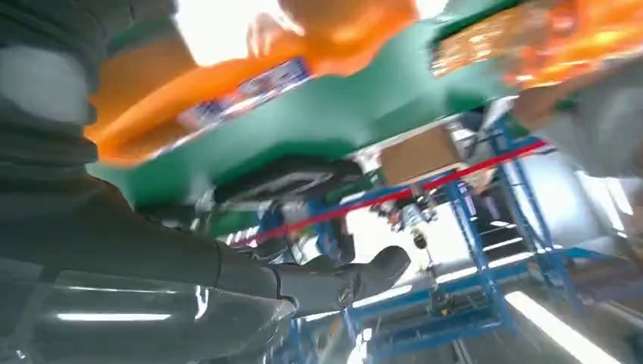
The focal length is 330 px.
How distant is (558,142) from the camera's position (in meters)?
0.93

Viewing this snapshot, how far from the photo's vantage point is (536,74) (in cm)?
51.9

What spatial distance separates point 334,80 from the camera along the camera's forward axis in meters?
0.46

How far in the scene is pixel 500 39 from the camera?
1.530ft

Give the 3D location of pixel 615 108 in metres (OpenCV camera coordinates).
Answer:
(0.721, -0.187, 0.797)

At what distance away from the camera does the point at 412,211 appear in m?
5.23

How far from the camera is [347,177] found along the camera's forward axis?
96.8 centimetres

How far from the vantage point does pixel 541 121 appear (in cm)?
91.6

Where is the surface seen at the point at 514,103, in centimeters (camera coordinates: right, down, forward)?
(55.6, -23.3, 94.0)

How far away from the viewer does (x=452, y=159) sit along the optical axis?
102.4cm

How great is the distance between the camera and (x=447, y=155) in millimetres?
1026
